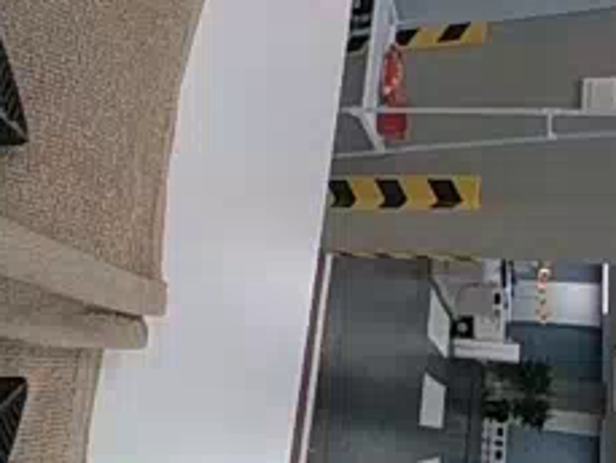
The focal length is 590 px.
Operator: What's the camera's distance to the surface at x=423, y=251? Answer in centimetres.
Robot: Roughly 274.1 cm.
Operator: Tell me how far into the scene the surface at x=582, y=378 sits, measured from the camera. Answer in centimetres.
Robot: Roughly 1385.5 cm.
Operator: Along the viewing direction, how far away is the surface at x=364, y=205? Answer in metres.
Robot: Roughly 2.249 m.
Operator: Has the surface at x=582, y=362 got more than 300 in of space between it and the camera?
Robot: Yes.
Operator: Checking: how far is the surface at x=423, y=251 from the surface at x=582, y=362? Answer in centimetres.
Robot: Roughly 1282.2 cm.
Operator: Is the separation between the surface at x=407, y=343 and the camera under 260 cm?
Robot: No.
